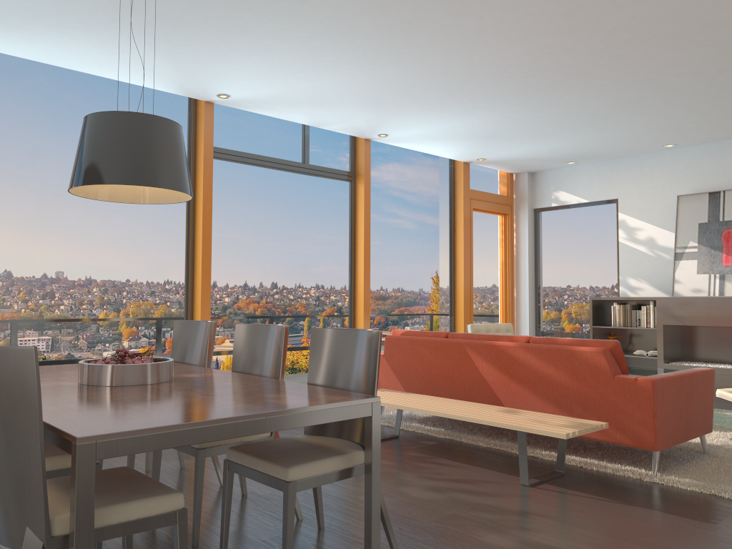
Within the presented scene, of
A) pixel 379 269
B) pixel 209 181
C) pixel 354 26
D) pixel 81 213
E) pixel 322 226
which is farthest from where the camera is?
pixel 379 269

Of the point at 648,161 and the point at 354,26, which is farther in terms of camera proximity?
the point at 648,161

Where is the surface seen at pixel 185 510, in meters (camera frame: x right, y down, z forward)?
(-0.58, 0.78, 2.04)

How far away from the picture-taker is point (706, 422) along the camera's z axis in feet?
14.4

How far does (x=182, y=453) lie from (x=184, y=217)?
3.06 metres

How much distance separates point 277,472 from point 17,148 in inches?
177

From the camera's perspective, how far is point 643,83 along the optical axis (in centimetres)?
596

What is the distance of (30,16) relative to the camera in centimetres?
459

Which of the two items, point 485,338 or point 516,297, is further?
point 516,297

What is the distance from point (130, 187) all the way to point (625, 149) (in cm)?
714

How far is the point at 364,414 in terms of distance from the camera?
2494 millimetres

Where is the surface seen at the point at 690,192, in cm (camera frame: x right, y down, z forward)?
(426, -100, 831)

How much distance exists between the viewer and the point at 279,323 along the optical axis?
729 cm

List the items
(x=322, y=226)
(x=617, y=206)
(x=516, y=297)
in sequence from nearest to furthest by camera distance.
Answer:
(x=322, y=226), (x=617, y=206), (x=516, y=297)

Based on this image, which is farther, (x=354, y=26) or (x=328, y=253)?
(x=328, y=253)

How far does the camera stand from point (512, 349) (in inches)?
178

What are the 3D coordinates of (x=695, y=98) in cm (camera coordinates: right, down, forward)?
(332, -172, 637)

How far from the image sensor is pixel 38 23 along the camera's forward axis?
471cm

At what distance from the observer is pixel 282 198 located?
7.37m

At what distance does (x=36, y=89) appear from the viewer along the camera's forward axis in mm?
5636

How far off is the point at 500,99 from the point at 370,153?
2100mm

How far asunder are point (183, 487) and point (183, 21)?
3260 millimetres

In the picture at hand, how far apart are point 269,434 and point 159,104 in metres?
4.40
